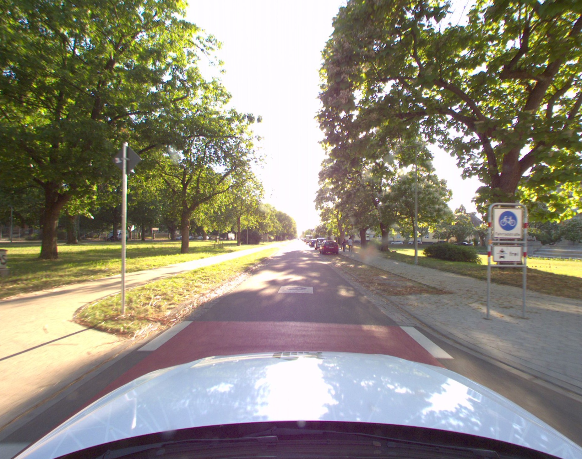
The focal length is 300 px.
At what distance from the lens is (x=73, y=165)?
39.7 ft

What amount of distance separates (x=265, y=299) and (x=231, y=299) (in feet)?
2.79

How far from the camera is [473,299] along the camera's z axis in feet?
24.5

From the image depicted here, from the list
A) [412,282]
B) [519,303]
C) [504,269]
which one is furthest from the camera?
[504,269]

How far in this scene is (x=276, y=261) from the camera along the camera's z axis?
21.9 m

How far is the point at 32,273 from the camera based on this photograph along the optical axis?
9414 mm

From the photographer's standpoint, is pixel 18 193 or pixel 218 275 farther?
pixel 18 193

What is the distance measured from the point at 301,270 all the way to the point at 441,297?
772 centimetres

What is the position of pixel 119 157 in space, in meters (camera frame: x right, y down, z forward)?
(-3.21, -1.33, 5.77)

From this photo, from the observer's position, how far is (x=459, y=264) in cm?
1576

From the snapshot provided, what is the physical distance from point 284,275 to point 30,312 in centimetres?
851

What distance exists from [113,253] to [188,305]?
1733 centimetres

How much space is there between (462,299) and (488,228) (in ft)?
8.09

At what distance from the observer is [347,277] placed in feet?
41.3

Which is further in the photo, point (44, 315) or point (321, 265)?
point (321, 265)

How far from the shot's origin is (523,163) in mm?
11914

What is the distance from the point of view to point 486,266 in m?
13.5

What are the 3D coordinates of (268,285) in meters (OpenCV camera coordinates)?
(-0.73, 1.80, 9.86)

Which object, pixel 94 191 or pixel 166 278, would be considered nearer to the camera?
pixel 166 278

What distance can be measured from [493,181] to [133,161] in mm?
13436

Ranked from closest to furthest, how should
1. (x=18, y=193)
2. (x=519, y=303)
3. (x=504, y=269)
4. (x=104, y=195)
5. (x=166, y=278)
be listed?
(x=519, y=303)
(x=166, y=278)
(x=504, y=269)
(x=104, y=195)
(x=18, y=193)

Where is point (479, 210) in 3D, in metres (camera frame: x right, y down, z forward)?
(8.48, -0.83, 13.68)

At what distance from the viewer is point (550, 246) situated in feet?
196
